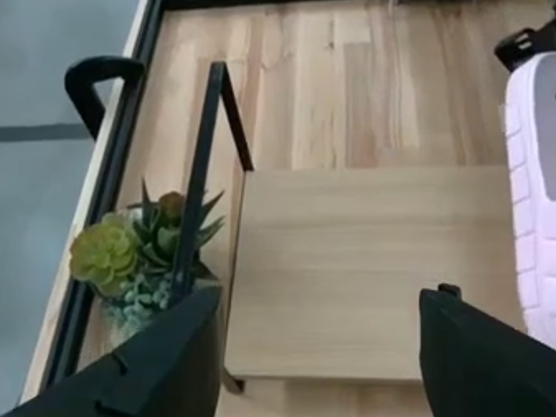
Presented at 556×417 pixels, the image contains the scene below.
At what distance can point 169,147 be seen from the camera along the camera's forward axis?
615mm

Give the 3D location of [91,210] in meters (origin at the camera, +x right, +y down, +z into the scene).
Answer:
(-0.195, 0.002, 0.559)

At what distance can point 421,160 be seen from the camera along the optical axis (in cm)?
56.1

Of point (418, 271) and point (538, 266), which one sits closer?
point (538, 266)

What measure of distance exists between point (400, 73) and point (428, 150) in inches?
4.77

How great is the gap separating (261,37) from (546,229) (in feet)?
1.51

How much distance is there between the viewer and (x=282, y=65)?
670 mm

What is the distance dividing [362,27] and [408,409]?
1.566 feet

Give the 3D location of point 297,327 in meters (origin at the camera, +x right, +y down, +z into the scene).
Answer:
(0.016, 0.096, 0.429)

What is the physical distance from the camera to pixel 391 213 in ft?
1.57

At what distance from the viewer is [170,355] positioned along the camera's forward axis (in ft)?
0.24

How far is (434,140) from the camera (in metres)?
0.57

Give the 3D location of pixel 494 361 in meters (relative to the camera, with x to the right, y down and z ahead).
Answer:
(0.031, 0.022, 0.074)

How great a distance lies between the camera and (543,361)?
0.07m

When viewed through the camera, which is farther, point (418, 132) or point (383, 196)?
point (418, 132)

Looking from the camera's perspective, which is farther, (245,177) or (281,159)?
(281,159)

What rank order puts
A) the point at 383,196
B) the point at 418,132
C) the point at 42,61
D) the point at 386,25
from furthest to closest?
the point at 42,61, the point at 386,25, the point at 418,132, the point at 383,196

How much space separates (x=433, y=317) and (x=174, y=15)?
2.424ft

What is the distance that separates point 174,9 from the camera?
75.6 centimetres

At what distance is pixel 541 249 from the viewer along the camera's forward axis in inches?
14.43

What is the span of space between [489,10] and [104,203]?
527mm

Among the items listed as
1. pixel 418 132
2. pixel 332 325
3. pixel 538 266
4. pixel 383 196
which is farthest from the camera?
pixel 418 132

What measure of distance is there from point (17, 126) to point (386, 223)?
189.8 cm
